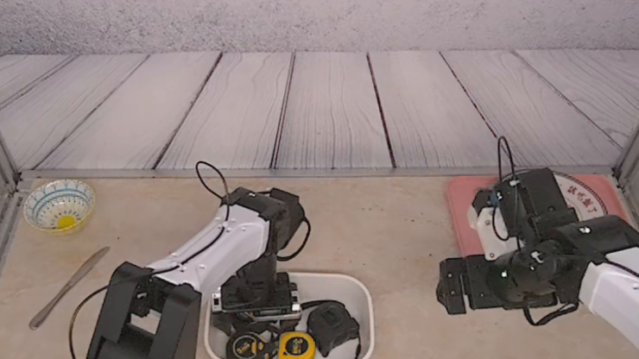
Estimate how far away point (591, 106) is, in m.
1.169
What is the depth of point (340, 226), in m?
1.175
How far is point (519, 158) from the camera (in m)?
1.267
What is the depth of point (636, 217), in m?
1.233
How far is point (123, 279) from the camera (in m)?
0.637
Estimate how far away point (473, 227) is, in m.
0.820
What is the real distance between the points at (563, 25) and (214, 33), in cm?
56.3
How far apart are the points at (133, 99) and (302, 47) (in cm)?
31.4
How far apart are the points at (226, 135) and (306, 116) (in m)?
0.157
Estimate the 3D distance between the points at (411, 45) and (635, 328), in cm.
65.7
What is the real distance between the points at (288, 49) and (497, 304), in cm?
55.1
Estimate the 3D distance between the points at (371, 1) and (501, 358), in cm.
58.5
